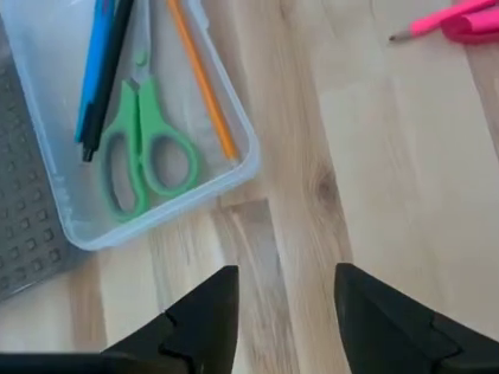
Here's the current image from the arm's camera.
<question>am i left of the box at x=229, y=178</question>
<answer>No</answer>
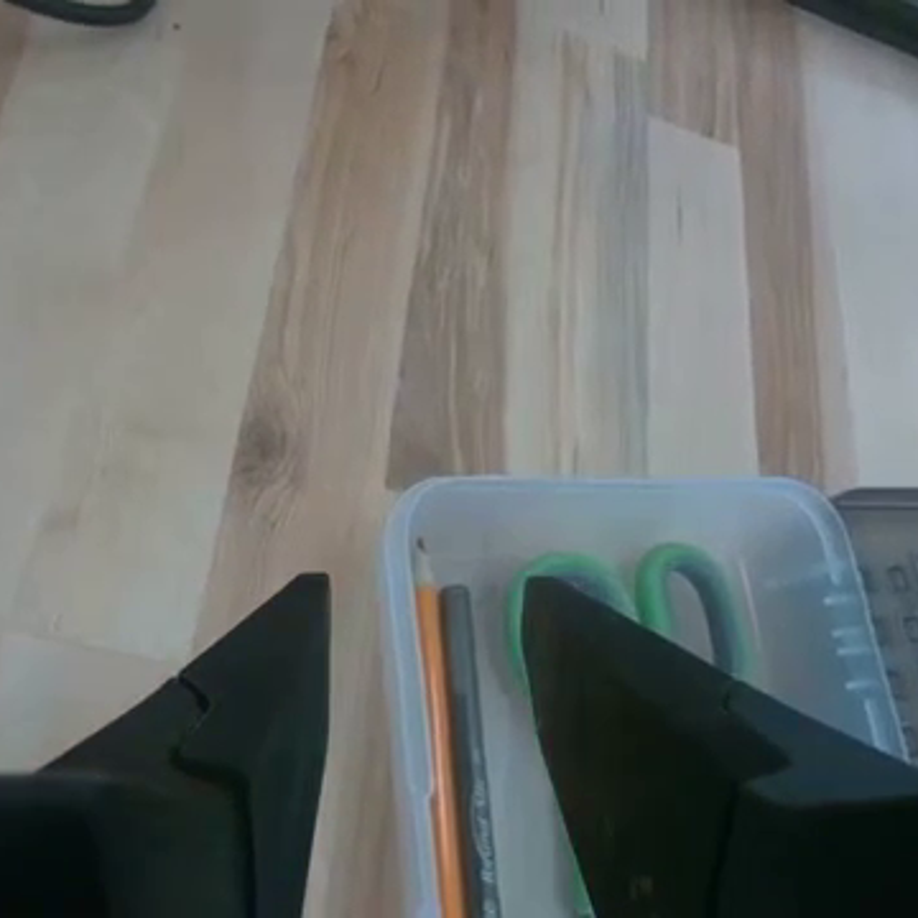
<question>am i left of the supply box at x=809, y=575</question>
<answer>Yes</answer>
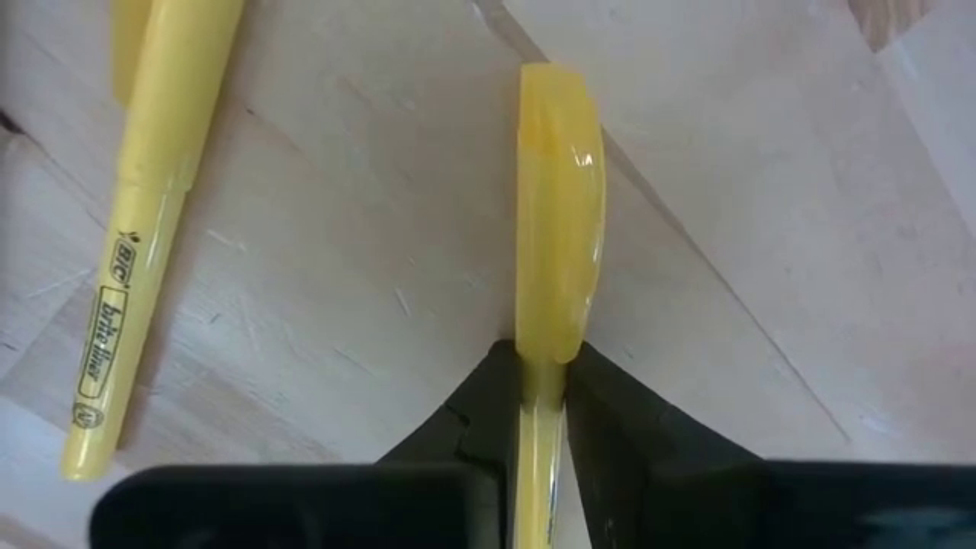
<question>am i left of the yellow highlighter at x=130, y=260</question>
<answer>No</answer>
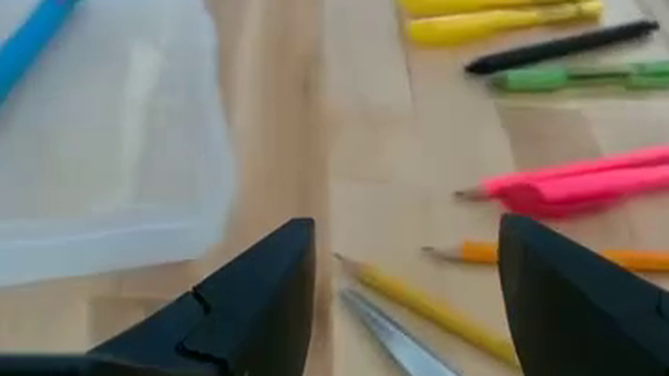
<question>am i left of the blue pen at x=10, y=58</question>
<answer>No</answer>
